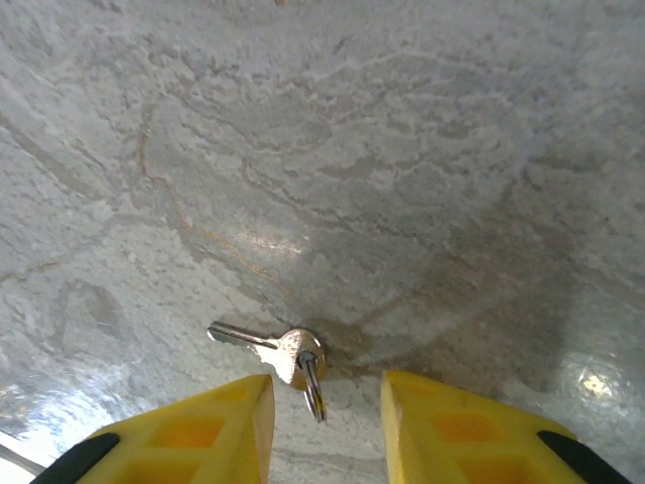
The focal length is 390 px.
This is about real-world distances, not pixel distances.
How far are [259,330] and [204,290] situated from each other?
0.71 inches

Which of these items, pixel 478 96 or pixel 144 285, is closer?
pixel 478 96

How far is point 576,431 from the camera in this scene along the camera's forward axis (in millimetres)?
82

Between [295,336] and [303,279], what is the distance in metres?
0.015

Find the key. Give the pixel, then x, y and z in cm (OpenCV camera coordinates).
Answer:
(270, 346), at (-1.4, 2.7, 10.1)

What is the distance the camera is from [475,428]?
7.1 centimetres

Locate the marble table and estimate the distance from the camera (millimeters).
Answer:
[403, 151], 77 millimeters

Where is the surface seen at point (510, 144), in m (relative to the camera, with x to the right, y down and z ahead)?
(0.033, -0.018, 0.070)

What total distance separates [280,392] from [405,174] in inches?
2.63

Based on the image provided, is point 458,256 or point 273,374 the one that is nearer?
point 458,256

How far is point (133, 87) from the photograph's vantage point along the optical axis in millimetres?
92

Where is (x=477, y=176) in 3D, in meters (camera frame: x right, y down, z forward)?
(0.029, -0.012, 0.074)

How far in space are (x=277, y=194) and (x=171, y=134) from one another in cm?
3.0

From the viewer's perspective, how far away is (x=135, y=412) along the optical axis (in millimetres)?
130

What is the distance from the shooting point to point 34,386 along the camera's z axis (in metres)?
0.145

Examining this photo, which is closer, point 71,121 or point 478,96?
point 478,96

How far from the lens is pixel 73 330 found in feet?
0.417

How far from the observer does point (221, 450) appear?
6.0cm

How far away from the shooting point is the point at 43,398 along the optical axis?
145mm
